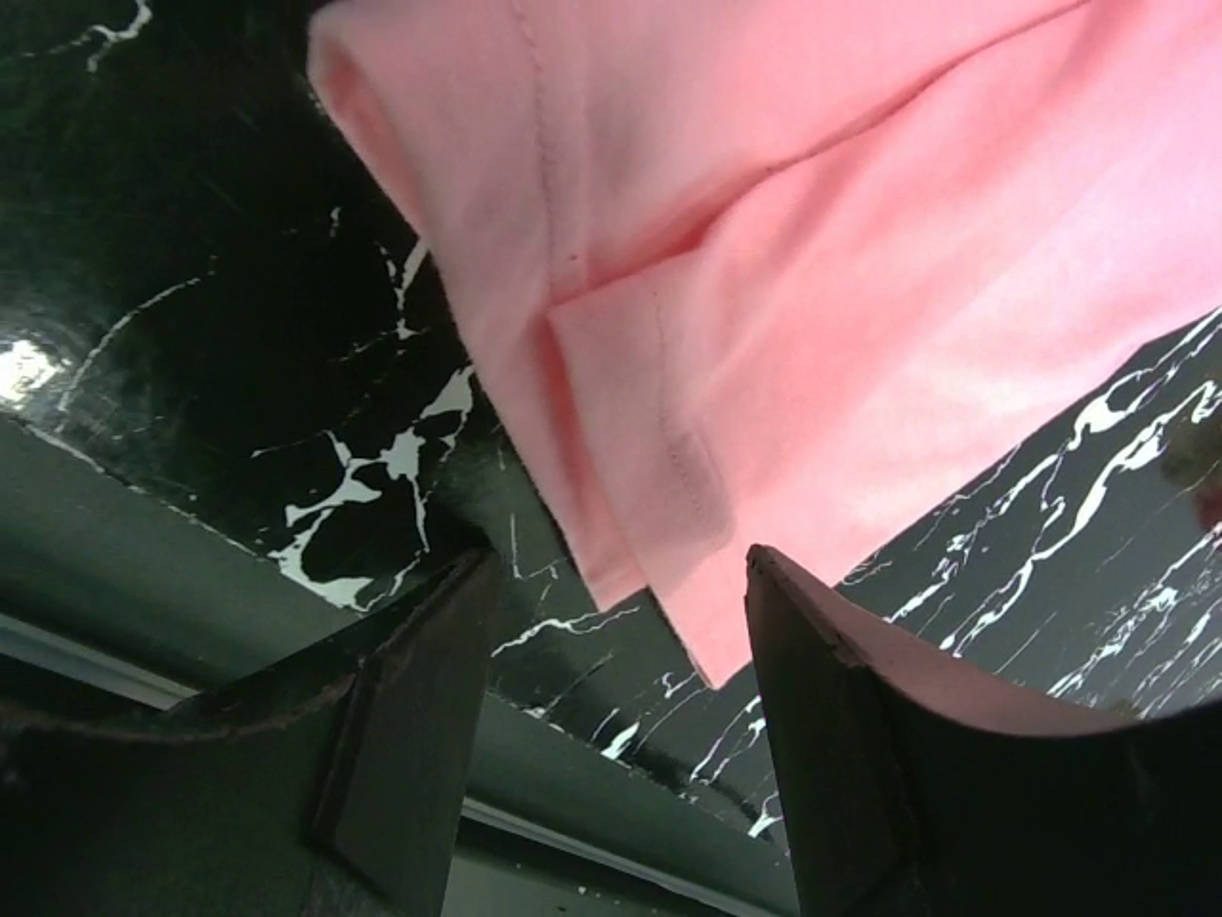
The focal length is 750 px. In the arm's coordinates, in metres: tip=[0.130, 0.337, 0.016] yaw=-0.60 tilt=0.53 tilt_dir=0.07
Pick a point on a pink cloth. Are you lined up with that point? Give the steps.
Pink cloth: at (783, 258)
Going straight down, the gripper lands at: (597, 547)
Offset right in the image: about 0.034 m
Offset up in the image: about 0.057 m
Image right, in the arm's axes = (cos(yaw), sin(yaw)) = (cos(-0.60), sin(-0.60)) = (0.825, -0.565)
Image up, in the arm's axes = (-sin(yaw), cos(yaw)) = (0.565, 0.825)
Move = offset right * image right + offset up * image up = 0.034 * (0.825, -0.565) + 0.057 * (0.565, 0.825) = (0.060, 0.028) m
New position = tip + move = (0.130, 0.337) + (0.060, 0.028) = (0.190, 0.365) m
Length of the move = sqrt(0.060^2 + 0.028^2) = 0.066 m
Lined up (within 0.02 m)? 0.066 >= 0.02, so no
